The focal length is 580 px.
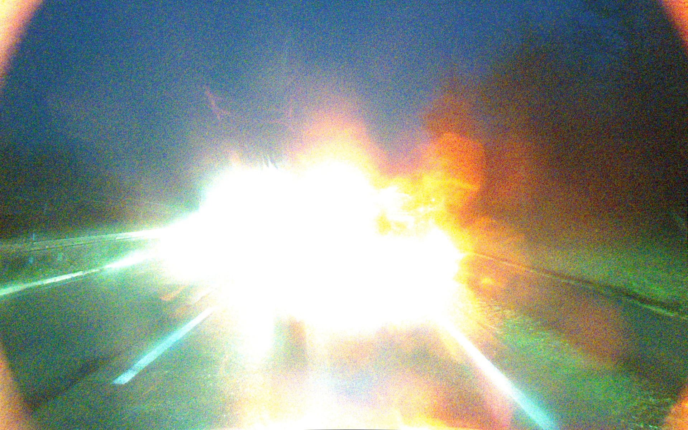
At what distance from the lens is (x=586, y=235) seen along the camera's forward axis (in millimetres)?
18788

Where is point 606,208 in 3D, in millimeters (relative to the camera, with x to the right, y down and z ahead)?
(8634, -109, 19449)

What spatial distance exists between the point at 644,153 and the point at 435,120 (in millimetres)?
23167

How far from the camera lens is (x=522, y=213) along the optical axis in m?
26.4

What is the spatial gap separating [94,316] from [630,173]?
16264 millimetres

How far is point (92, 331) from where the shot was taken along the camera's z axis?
281 inches

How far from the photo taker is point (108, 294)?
1038 centimetres

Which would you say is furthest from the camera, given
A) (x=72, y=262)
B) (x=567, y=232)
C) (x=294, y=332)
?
(x=567, y=232)

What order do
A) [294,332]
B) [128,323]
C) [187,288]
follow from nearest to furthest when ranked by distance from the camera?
[294,332] < [128,323] < [187,288]

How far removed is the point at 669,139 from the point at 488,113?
1141 cm

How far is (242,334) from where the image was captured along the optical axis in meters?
7.25

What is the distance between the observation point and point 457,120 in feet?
128

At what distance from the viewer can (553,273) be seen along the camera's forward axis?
14555 millimetres

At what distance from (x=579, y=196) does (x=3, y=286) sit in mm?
18076

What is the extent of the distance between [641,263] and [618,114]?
5702 mm

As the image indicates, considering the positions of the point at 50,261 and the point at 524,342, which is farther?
the point at 50,261

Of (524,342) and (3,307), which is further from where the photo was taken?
(3,307)

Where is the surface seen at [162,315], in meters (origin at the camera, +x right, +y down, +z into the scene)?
(-2.72, 1.45, 8.43)

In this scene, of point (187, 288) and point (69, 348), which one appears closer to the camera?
point (69, 348)

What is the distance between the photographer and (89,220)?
37845mm

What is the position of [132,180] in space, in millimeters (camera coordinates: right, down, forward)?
(-11965, -1610, 31889)

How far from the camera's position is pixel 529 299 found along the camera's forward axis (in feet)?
32.0

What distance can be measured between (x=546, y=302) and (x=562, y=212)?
12.7 m
